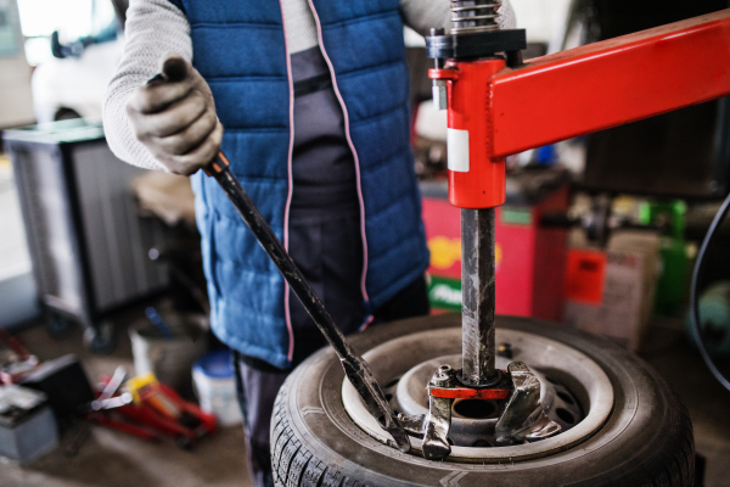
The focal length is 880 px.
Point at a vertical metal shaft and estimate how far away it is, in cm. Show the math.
Location: (477, 295)
Opposite edges: (477, 210), (477, 384)
Size in pixels = 384 - 210 = 174 px
True size ~ 21.8 cm
Depth = focal length * true size / size in pixels = 880 * 21.8 / 174 = 110.3 cm
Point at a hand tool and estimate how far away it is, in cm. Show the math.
Location: (301, 285)
Opposite edges: (158, 73), (406, 449)
Size in pixels = sqrt((406 - 158)**2 + (449 - 73)**2) = 450 px
True size ~ 54.7 cm
Depth = focal length * true size / size in pixels = 880 * 54.7 / 450 = 107.0 cm
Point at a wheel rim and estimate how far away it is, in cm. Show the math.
Location: (449, 350)
Opposite edges: (344, 381), (612, 398)
Size in pixels = sqrt((612 - 344)**2 + (398 - 381)**2) = 269 px
True size ~ 39.1 cm
Depth = focal length * true size / size in pixels = 880 * 39.1 / 269 = 127.9 cm
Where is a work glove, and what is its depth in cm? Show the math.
Location: (177, 117)
Opposite edges: (163, 57), (191, 173)
Size in pixels = sqrt((191 - 163)**2 + (173 - 57)**2) = 119 px
True size ~ 13.6 cm
Depth = focal length * true size / size in pixels = 880 * 13.6 / 119 = 100.6 cm
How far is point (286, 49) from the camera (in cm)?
142.9
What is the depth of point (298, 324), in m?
1.554
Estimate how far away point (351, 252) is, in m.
1.570
